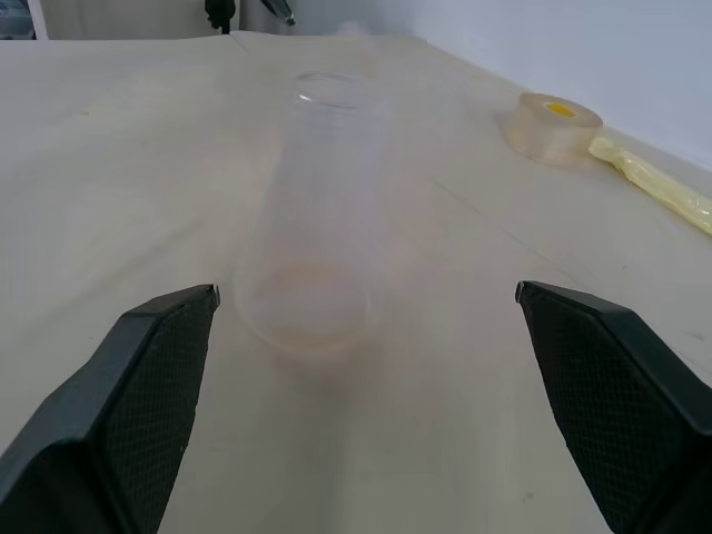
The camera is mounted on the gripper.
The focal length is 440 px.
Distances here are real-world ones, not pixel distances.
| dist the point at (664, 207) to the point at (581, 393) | 48.7 centimeters. |
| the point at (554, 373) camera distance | 8.6 centimeters. |
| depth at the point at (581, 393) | 7.6 centimeters. |
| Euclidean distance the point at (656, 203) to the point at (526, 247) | 22.0 centimeters. |
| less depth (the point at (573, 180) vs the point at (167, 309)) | The point at (167, 309). |
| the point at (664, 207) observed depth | 45.7 centimeters. |
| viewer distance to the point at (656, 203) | 46.4 centimeters. |
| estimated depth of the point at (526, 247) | 35.6 centimeters. |
